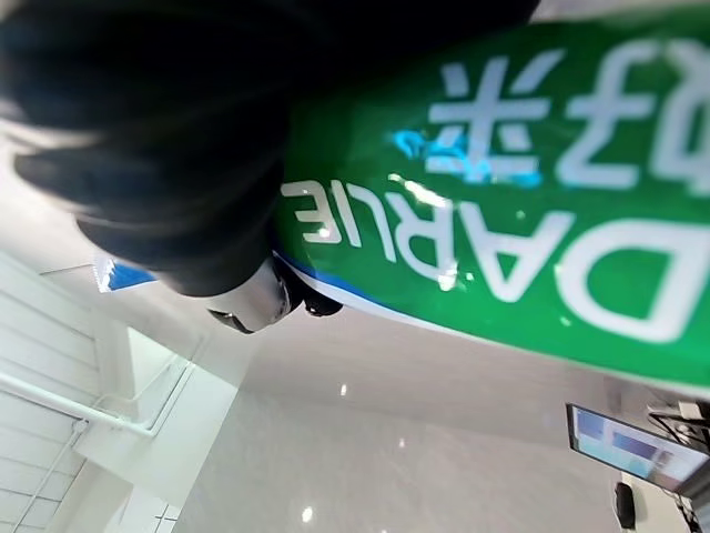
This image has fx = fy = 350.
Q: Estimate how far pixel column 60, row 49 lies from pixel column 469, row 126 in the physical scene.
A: 60 mm
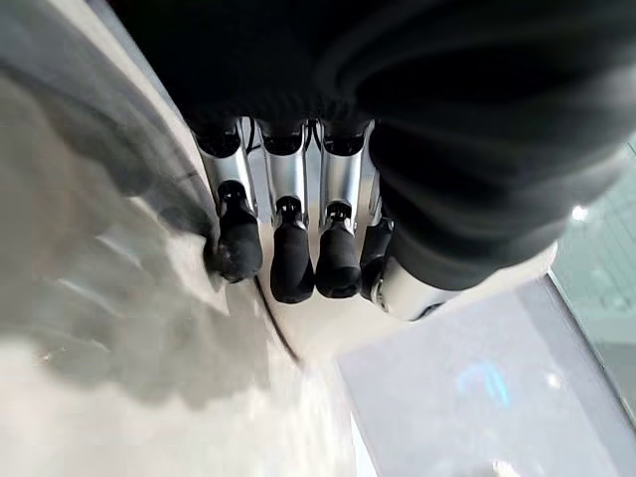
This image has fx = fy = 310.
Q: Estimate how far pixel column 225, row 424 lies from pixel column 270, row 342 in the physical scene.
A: 81 mm
